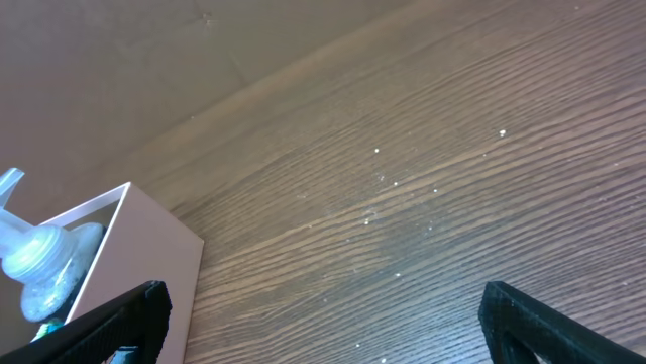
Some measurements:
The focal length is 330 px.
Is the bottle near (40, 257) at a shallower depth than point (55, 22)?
yes
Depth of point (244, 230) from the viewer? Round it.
34 cm
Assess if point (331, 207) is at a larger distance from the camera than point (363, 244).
yes
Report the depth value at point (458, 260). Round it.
23 cm
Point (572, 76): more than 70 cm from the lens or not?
no
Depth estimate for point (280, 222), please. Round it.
33 cm
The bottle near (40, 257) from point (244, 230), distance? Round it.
16 cm
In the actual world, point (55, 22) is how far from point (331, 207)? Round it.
52 cm
